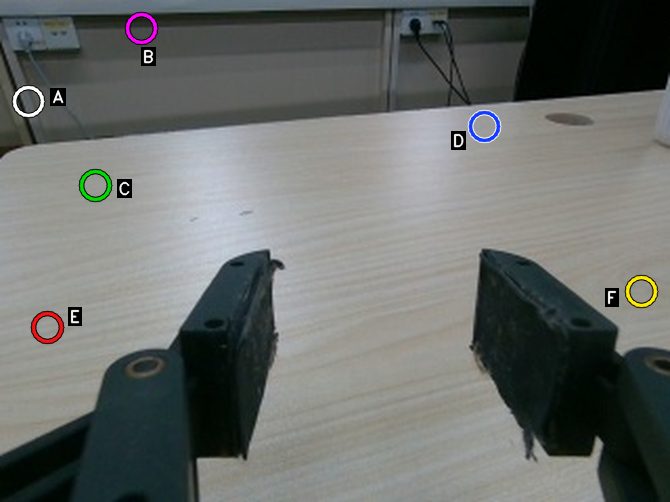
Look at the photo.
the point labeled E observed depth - 0.202 meters.
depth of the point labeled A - 1.320 meters.
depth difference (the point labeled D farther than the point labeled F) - 0.251 meters.
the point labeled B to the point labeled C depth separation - 0.987 meters.
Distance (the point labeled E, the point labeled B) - 1.389 meters.
